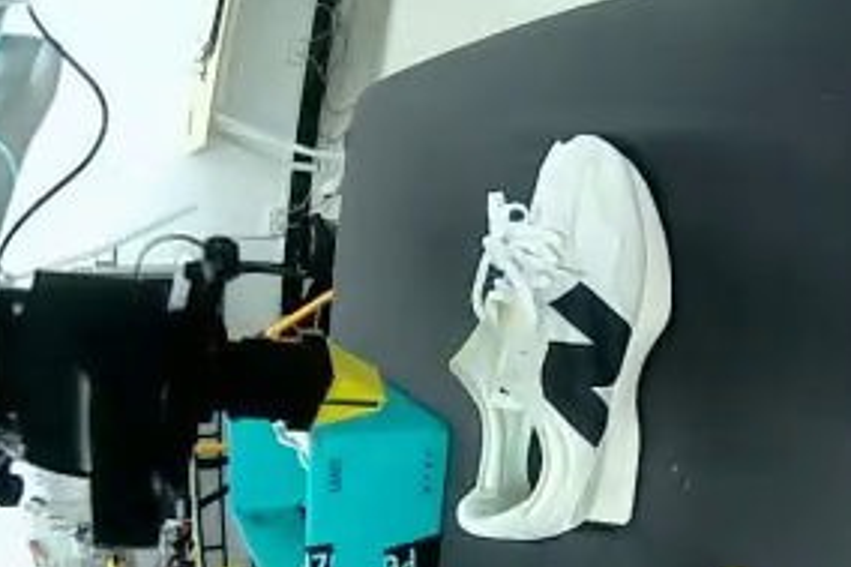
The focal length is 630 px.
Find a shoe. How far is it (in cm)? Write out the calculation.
Position in the image: (570, 277)
Opposite edges: (521, 537), (598, 140)
Size in pixels = √((598 - 521)² + (537 - 140)²) = 404 px
Real size ≈ 28.0 cm
Distance from the camera = focal length · real size / size in pixels = 630 · 28.0 / 404 = 43.7 cm
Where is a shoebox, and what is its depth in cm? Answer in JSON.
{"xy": [337, 502], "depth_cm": 60.9}
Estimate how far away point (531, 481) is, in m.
0.476
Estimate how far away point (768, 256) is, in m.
0.351
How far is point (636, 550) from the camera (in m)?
0.447
